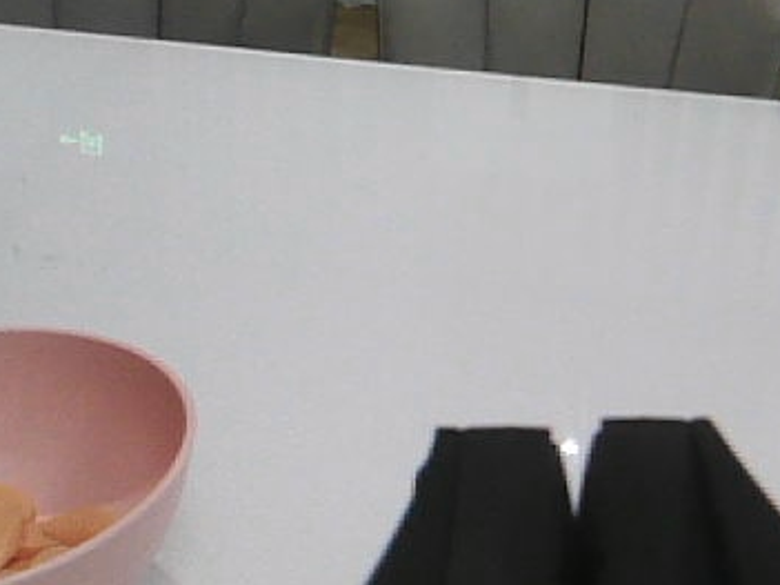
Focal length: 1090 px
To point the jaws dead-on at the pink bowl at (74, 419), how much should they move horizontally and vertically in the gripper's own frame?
16.9 centimeters to the left / 13.2 centimeters down.
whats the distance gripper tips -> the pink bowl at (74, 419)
31.6 centimeters.
